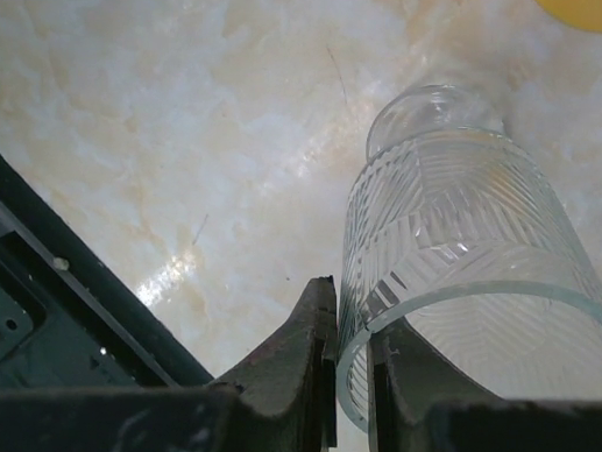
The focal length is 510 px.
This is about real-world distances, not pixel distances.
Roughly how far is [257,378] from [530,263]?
6.4 centimetres

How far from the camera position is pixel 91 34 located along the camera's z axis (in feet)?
0.774

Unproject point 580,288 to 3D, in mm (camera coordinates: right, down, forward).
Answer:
(61, 14, 104)

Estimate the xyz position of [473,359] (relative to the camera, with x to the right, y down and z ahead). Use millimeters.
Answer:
(52, 40, 146)

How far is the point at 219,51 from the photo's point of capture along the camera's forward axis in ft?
0.726

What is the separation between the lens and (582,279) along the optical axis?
108 millimetres

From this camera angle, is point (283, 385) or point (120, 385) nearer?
point (283, 385)

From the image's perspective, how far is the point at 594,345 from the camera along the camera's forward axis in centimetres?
12.1

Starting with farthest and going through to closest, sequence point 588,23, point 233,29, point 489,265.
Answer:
point 233,29, point 588,23, point 489,265

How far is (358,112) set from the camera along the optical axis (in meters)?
0.213

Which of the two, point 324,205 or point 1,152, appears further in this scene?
point 1,152

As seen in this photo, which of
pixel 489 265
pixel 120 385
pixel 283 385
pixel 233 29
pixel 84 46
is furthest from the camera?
pixel 120 385

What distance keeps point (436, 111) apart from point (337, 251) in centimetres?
8.0

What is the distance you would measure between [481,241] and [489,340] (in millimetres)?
48

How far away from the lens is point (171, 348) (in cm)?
29.6

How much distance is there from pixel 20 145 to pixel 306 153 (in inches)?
5.85

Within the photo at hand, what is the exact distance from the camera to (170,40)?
0.226 metres

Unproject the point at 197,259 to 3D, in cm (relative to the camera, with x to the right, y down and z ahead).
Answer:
(-5.1, 1.7, 26.4)

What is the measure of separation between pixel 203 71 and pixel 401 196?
0.131 meters

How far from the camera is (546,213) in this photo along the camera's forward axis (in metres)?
0.123

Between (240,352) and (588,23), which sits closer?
(588,23)

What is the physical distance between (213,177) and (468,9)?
13.4 cm

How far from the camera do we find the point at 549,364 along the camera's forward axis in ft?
0.437
